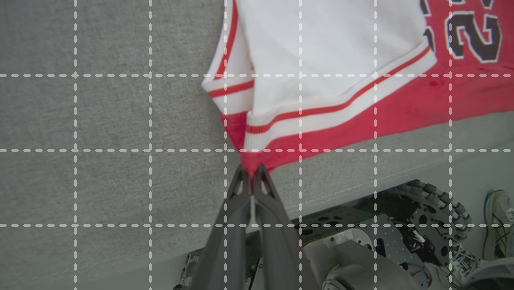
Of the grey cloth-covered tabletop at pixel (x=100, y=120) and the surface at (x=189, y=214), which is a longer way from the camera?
surface at (x=189, y=214)
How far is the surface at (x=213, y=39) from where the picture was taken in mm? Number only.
117
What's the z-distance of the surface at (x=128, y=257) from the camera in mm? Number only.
122
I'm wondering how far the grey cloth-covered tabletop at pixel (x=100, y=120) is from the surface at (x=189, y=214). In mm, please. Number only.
75
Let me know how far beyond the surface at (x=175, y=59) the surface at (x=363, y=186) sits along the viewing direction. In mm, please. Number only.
54
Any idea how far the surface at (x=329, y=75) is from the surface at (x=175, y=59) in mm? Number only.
95
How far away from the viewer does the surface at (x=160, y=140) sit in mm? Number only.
113
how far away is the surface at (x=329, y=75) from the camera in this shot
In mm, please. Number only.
126
